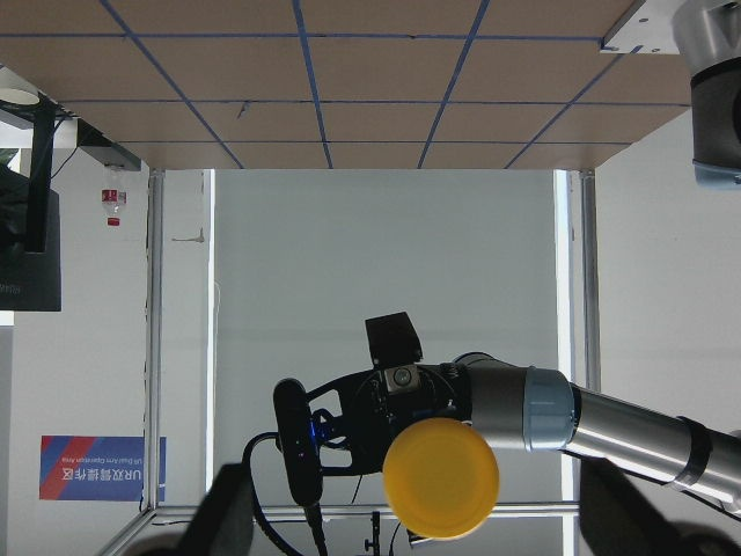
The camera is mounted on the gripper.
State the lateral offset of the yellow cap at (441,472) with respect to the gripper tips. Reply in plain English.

The left-right offset of the yellow cap at (441,472) with respect to the end effector is 1.3 centimetres right.

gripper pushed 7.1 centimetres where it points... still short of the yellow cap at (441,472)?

no

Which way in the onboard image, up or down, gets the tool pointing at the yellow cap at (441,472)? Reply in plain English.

To line up on the yellow cap at (441,472), the camera view shows the gripper should go down.

